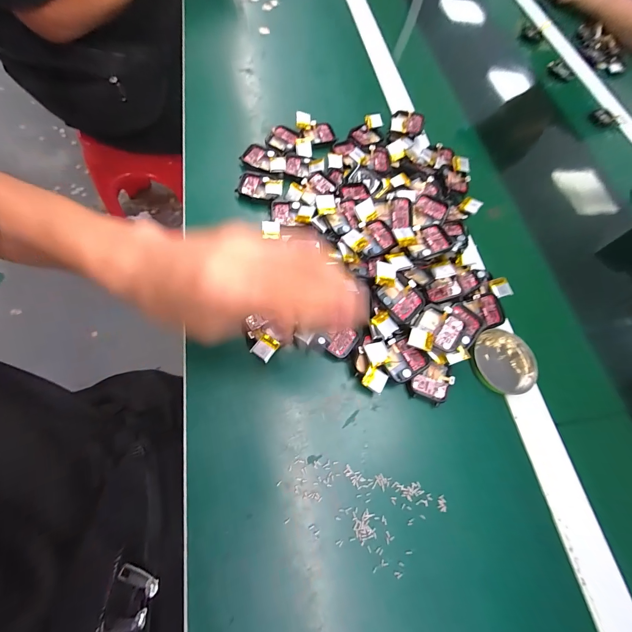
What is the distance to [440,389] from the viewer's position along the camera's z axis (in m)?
0.282

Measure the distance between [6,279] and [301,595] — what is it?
127.1cm

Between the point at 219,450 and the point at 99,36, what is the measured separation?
695 mm

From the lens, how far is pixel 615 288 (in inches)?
25.94

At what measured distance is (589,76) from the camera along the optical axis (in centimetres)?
64.4

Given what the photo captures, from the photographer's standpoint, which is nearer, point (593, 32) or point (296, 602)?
point (296, 602)

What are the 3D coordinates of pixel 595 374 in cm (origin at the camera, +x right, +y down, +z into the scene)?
(29.8, 6.3, 32.1)

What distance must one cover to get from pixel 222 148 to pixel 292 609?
481mm

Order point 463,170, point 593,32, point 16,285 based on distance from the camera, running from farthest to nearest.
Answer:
point 16,285
point 593,32
point 463,170

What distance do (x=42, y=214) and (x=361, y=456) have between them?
315mm

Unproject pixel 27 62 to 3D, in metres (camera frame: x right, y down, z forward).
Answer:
(-0.468, -0.411, 0.489)

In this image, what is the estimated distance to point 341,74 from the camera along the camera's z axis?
0.474 metres

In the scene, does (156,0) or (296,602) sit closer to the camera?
(296,602)

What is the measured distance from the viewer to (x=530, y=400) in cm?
29.5

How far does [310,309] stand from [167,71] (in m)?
0.657

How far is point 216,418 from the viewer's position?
0.263m

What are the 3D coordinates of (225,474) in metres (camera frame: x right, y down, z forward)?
(-0.072, 0.127, 0.242)

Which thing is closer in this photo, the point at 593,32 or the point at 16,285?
the point at 593,32

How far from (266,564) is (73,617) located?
207mm

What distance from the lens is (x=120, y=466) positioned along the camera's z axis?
12.81 inches

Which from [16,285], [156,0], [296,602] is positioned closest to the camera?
[296,602]

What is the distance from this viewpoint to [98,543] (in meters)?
0.294

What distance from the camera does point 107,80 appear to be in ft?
1.738
